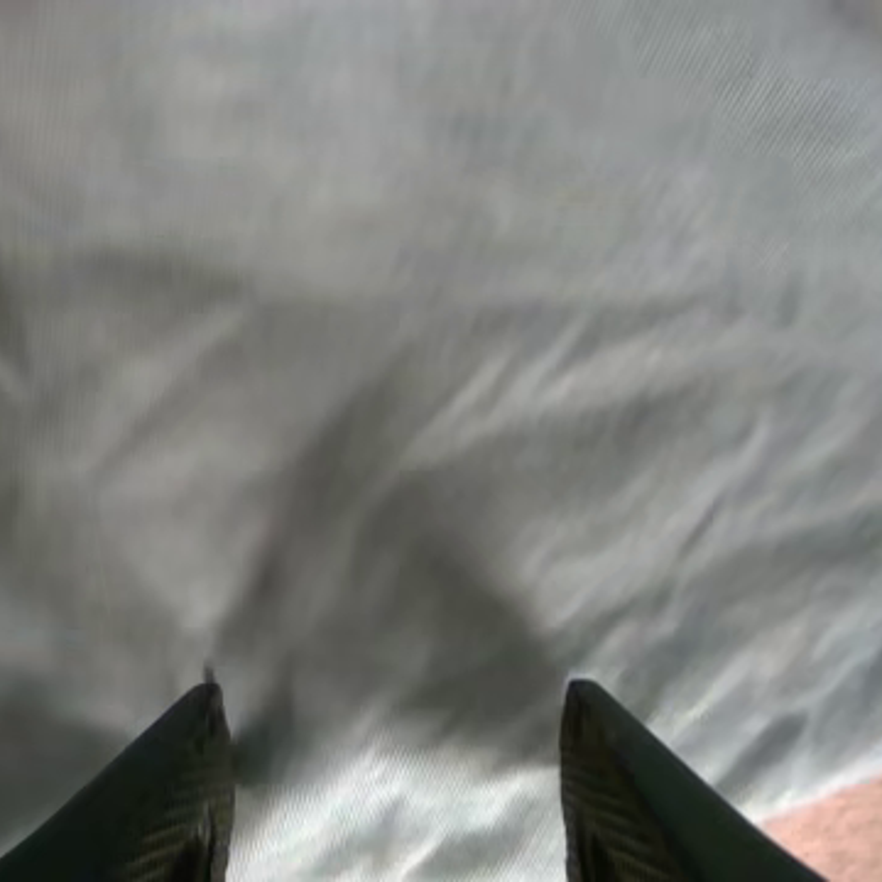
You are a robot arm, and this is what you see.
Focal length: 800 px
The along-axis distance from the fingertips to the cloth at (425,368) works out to 2.2 centimeters.
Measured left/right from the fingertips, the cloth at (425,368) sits 0.4 centimeters to the right.
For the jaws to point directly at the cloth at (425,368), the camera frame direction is up.
